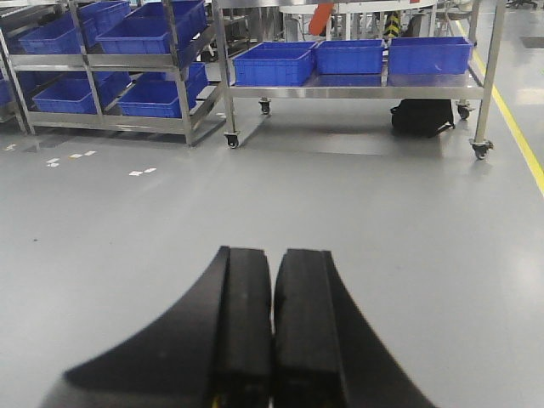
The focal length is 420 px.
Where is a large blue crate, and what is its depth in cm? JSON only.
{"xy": [280, 67], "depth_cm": 233.6}
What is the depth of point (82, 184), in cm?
221.2
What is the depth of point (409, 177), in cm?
207.6
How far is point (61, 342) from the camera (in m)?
1.269
